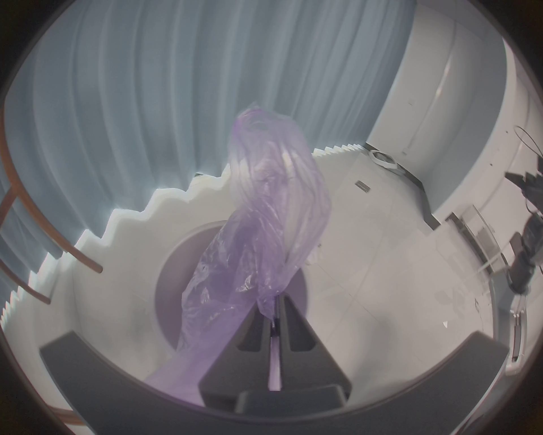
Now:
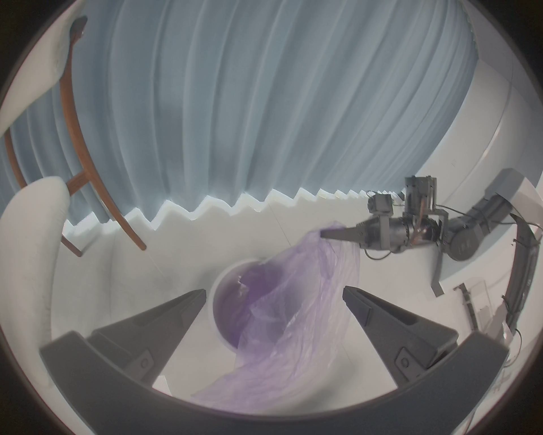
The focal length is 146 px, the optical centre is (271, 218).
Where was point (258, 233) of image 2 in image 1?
[224, 211]
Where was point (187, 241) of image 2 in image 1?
[143, 245]
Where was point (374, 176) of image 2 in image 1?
[335, 128]
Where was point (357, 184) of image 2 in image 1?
[321, 140]
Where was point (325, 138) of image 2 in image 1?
[270, 87]
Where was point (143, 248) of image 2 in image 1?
[100, 270]
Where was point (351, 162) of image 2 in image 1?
[307, 115]
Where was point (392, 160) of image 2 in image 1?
[349, 107]
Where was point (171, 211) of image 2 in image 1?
[122, 220]
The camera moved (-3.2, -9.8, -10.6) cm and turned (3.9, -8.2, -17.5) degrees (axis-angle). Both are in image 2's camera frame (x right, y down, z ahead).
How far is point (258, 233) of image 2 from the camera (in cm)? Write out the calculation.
Match in image 1: (224, 211)
Lens distortion: small
Corrected for the turn = (224, 211) rotated by (-3.9, 8.2, 17.5) degrees = (249, 211)
Disparity in y = 211 - 233 = -22 px
Pixels from centre = 211 - 218 = -7 px
Depth = (focal length · move down - pixels from centre · move ahead) / disparity = (146 · (-9.8) - (-7) · (-10.6)) / (-22) = (-1430.8 - 74.2) / (-22) = -1505 / (-22) = 68.4 cm
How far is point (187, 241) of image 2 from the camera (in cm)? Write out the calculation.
Match in image 1: (143, 245)
Lens distortion: too large to triangulate
Depth by eye ≈ 54.7 cm
